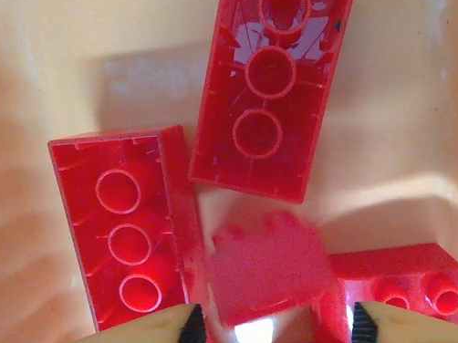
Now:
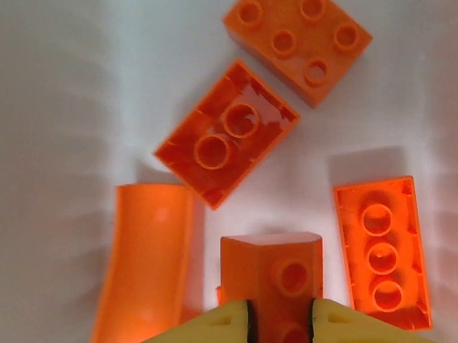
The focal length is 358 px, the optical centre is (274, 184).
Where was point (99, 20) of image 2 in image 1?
out of view
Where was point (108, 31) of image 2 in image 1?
out of view
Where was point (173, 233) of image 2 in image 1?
out of view
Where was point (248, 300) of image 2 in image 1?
on the gripper
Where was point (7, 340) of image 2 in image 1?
out of view
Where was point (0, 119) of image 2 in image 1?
out of view
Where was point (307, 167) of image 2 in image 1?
out of view
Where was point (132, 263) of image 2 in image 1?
out of view
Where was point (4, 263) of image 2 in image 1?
out of view
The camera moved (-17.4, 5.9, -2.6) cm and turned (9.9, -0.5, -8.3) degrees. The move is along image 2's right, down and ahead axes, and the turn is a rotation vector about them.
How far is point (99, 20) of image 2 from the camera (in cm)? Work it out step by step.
In image 1: out of view, so can't triangulate
Estimated depth ≈ 14.8 cm
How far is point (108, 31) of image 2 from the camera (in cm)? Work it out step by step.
In image 1: out of view, so can't triangulate
Estimated depth ≈ 15.0 cm
